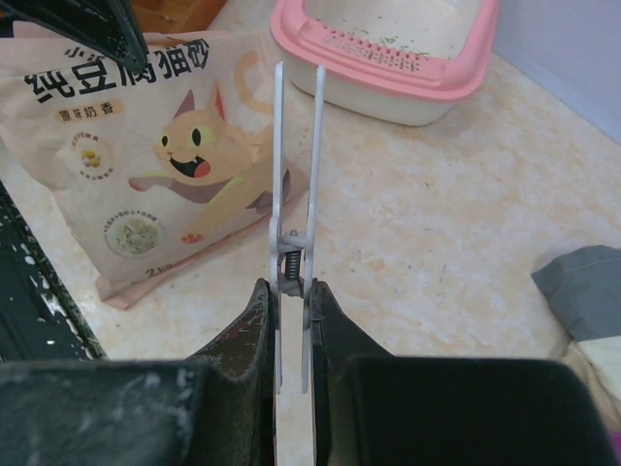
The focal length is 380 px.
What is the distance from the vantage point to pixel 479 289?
0.429 metres

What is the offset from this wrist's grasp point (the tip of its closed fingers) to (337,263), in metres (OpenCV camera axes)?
(0.034, 0.011, 0.278)

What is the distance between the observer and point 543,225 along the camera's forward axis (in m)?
0.477

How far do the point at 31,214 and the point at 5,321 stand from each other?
12.2 cm

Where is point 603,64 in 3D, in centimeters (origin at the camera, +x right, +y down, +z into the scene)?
(41.7, -24.5, 53.7)

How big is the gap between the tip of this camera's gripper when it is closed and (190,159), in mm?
206

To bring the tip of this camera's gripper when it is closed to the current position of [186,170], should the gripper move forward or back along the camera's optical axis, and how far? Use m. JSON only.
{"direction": "forward", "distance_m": 0.167}

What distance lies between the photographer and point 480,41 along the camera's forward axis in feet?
1.499

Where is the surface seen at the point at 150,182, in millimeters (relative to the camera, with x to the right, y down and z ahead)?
(-132, -45, 313)

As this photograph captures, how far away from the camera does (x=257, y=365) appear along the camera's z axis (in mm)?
71

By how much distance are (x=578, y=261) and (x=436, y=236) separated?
0.488ft

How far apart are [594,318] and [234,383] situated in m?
0.450

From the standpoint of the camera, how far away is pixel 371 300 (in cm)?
41.2

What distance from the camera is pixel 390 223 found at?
0.457 metres

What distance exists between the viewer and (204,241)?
0.377 m

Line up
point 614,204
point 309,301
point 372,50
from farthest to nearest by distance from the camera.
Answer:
point 614,204 > point 372,50 > point 309,301

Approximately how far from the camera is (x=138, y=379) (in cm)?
3.3

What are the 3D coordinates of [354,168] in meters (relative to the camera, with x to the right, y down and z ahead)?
(0.057, -0.087, 0.488)

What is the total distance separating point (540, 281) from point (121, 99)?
45.7 cm

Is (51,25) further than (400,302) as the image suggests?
No

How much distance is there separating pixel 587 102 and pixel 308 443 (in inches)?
24.60

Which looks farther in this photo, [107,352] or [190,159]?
[107,352]

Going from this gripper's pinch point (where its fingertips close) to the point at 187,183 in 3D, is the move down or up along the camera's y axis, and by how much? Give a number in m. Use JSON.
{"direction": "up", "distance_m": 0.065}

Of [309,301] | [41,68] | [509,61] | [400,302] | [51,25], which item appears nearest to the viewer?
[309,301]

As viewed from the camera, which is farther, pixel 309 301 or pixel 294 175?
pixel 294 175

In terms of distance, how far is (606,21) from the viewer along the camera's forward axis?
1.667 ft

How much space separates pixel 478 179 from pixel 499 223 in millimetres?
67
